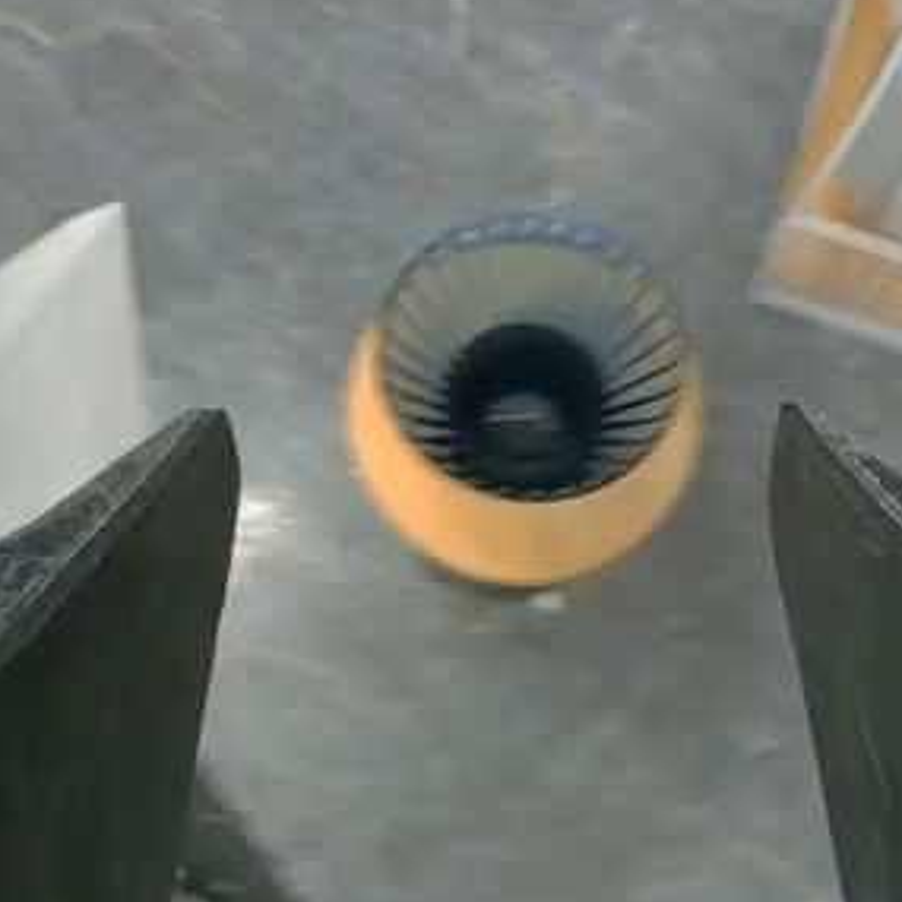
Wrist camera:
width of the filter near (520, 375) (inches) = 4.7
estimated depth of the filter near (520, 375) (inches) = 19.1
